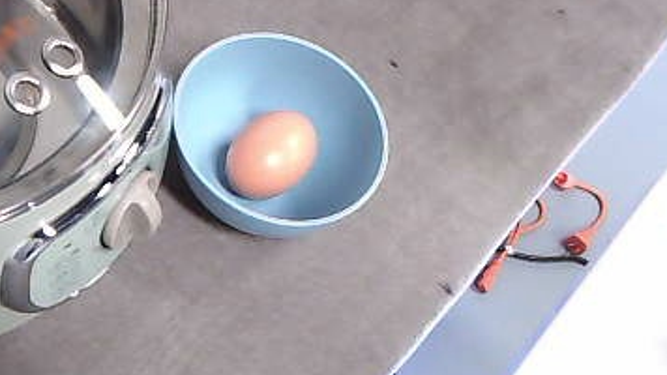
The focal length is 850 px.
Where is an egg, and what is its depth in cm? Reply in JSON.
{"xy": [274, 152], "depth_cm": 46.8}
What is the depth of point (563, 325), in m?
0.51
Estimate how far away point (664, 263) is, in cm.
54.3
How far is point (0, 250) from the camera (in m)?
0.33
